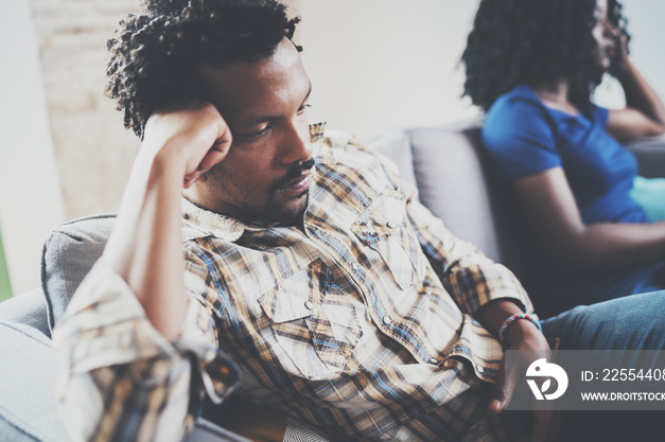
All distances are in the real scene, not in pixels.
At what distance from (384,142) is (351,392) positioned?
0.72m

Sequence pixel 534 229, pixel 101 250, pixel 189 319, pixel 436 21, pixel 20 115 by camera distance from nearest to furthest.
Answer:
pixel 189 319
pixel 101 250
pixel 534 229
pixel 20 115
pixel 436 21

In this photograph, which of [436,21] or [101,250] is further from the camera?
[436,21]

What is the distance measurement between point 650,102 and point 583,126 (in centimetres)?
46

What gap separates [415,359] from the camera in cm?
89

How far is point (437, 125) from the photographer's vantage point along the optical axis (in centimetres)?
152

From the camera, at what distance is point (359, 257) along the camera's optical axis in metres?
0.94

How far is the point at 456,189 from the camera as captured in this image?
4.51 ft

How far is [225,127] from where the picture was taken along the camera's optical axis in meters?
0.79

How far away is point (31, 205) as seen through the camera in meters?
1.72

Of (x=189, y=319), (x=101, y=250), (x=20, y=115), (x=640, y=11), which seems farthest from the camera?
(x=640, y=11)

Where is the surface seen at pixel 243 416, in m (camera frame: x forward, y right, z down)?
(0.83, -0.14, 0.31)

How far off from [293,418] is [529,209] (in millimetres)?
827

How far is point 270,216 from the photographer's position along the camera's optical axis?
2.90 ft

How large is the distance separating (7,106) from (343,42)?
156cm

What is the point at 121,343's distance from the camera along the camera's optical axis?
0.53m

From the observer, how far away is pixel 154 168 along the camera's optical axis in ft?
2.20

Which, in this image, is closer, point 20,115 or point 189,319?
point 189,319

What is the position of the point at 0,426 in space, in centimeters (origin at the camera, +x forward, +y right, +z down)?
(63, -40, 25)

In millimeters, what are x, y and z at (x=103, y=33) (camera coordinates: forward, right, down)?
(2131, -930, -762)

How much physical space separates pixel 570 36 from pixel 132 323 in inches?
56.2

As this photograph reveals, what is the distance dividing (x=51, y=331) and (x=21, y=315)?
0.07m

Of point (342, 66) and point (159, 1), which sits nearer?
point (159, 1)
